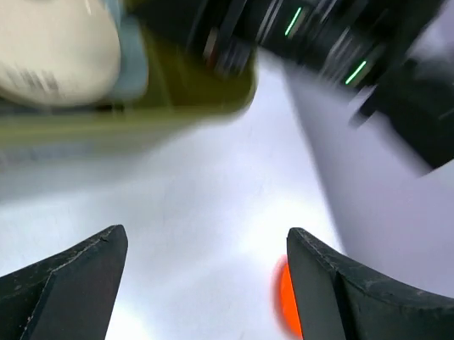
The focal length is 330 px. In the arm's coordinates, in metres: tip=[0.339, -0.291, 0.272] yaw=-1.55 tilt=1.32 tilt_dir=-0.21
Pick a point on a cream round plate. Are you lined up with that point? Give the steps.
Cream round plate: at (42, 45)
Spot straight below the gripper: (43, 279)
Gap right in the image ≈ -0.059 m
Gap up in the image ≈ 0.188 m
Image right, in the arm's axes = (cos(yaw), sin(yaw)) = (cos(-1.55), sin(-1.55)) = (0.021, -1.000)
Image up, in the arm's axes = (-sin(yaw), cos(yaw)) = (1.000, 0.021)
Move = gap right × image right + gap up × image up = -0.059 × (0.021, -1.000) + 0.188 × (1.000, 0.021) = (0.187, 0.063) m
New position = tip + move = (0.339, -0.291) + (0.187, 0.063) = (0.526, -0.228) m
Distance to move = √(0.187² + 0.063²) = 0.197 m
Lined up (within 0.02 m)? 0.197 ≥ 0.02, so no
